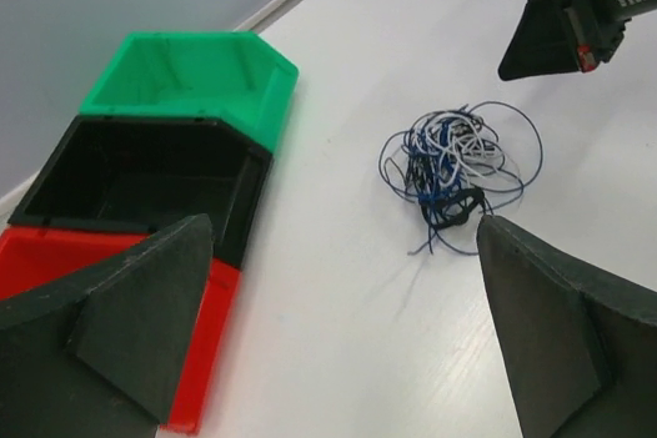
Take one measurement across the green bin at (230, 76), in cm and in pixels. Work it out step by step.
Real size ≈ 18.3 cm
Opposite edges: (111, 62), (290, 97)
Size in the image = sqrt((290 - 111)^2 + (97 - 62)^2) = 182 px
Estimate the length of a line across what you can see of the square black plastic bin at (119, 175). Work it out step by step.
Real size ≈ 18.2 cm
Opposite edges: (49, 159), (258, 199)
Size in the image = sqrt((258 - 49)^2 + (199 - 159)^2) = 213 px
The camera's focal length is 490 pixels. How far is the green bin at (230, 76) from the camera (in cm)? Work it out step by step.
Depth = focal length * real size / size in the image = 490 * 18.3 / 182 = 49.3 cm
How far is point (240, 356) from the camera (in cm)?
37.8
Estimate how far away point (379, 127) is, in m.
0.511
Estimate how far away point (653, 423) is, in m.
0.063
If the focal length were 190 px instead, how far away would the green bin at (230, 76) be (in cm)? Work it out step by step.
Depth = focal length * real size / size in the image = 190 * 18.3 / 182 = 19.1 cm
